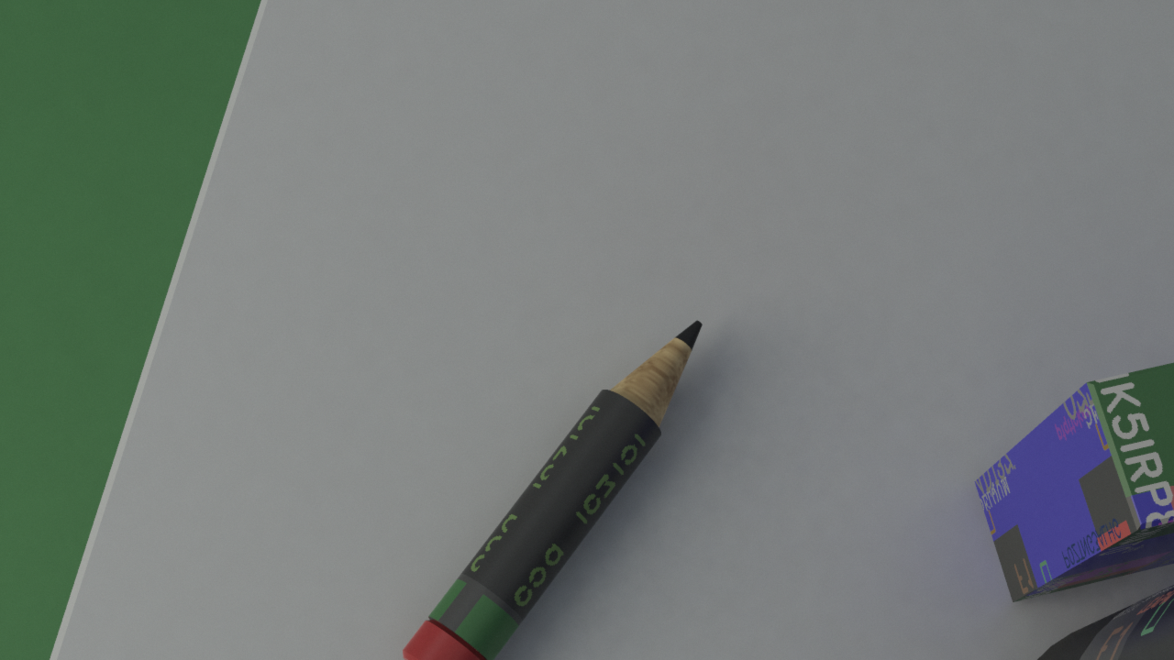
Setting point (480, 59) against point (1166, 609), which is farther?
point (480, 59)

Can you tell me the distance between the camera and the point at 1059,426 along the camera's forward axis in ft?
1.020

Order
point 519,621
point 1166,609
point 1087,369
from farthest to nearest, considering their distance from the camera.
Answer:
point 1087,369, point 519,621, point 1166,609

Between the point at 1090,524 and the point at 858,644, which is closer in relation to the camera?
the point at 1090,524

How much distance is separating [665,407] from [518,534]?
4.2cm

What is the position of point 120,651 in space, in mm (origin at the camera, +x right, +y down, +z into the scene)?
(-95, 65, 347)

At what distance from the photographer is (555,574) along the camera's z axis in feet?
1.136

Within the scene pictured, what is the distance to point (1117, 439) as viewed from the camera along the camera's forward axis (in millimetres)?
291

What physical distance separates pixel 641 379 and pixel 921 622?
7.7 centimetres

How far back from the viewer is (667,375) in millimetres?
358

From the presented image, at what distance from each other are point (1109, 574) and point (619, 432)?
10.4 centimetres

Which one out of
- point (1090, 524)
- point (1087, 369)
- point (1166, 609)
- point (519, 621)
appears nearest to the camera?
point (1166, 609)

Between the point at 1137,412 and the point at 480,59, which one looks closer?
the point at 1137,412

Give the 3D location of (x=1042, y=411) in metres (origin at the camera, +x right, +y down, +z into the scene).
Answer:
(0.099, 0.018, 0.372)

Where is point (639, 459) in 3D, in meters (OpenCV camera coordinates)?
(0.011, 0.027, 0.354)

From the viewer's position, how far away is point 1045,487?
12.78 inches

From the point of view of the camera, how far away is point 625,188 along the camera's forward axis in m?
0.384

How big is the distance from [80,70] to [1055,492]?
1.062 metres

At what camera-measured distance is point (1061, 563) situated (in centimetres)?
32.5

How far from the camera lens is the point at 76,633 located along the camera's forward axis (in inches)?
13.70

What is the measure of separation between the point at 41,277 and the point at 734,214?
91.8 centimetres

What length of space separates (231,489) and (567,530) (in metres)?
0.072

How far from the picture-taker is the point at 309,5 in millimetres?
395
